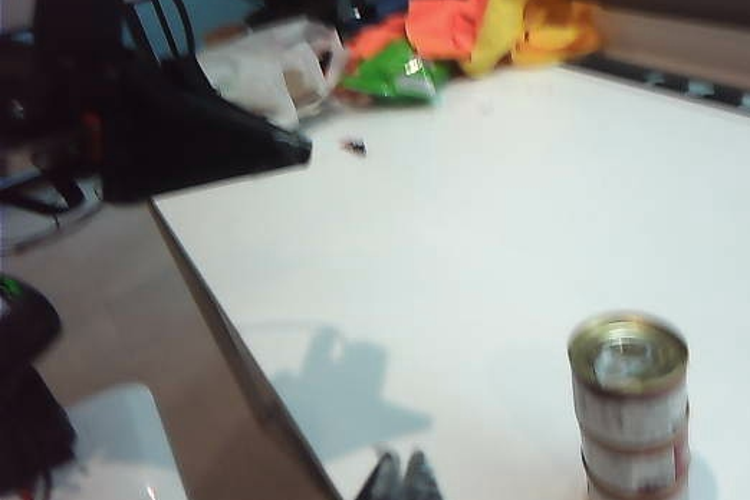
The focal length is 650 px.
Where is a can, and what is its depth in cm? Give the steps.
Pixel: (628, 424)
Opposite edges: (577, 424), (686, 423)
Span in the image = √((686 - 577)² + (424 - 423)²) = 109 px
Real span ≈ 5.0 cm
Distance from the camera = focal length × real span / span in the image = 650 × 5.0 / 109 = 29.8 cm
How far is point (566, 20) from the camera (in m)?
1.000
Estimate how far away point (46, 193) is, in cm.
28.9
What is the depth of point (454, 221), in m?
0.634
